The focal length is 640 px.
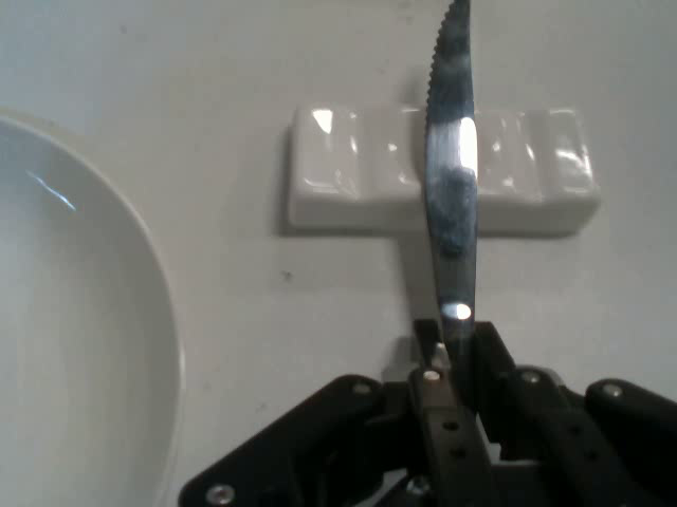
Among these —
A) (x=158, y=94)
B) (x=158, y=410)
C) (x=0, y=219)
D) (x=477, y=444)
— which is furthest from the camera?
(x=158, y=94)

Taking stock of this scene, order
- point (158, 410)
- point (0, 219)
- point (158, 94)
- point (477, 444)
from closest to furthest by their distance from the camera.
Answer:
1. point (477, 444)
2. point (158, 410)
3. point (0, 219)
4. point (158, 94)

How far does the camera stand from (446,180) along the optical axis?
18.5 cm

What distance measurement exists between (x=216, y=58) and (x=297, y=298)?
0.099m

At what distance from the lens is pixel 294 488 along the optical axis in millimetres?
103

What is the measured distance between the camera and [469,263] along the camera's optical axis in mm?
181

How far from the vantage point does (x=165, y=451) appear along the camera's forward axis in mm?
166

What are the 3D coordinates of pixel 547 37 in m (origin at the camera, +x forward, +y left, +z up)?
(0.254, -0.082, 0.085)

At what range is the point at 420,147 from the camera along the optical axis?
203mm

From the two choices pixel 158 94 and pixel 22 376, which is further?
pixel 158 94

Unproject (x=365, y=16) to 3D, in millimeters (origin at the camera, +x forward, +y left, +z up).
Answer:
(252, -10, 93)

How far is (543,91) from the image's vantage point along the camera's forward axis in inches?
9.57

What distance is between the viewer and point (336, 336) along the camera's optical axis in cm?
19.9

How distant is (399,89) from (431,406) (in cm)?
14.7

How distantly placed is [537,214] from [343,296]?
68 millimetres

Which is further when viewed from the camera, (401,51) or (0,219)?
(401,51)

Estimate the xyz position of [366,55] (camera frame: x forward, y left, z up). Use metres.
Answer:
(0.244, -0.010, 0.075)

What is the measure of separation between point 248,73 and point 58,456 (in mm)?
143

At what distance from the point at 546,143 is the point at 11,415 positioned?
181 millimetres

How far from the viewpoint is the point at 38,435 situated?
17.9cm

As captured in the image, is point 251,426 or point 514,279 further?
point 514,279

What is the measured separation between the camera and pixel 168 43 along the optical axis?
24.0cm

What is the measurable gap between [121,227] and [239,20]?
10.3 centimetres
